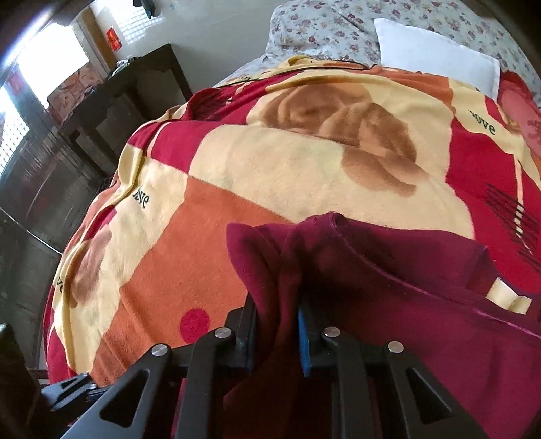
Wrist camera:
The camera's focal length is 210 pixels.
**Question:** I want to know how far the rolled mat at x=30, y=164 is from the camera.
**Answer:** not in view

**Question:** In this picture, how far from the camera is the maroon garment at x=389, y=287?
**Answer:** approximately 10.3 centimeters

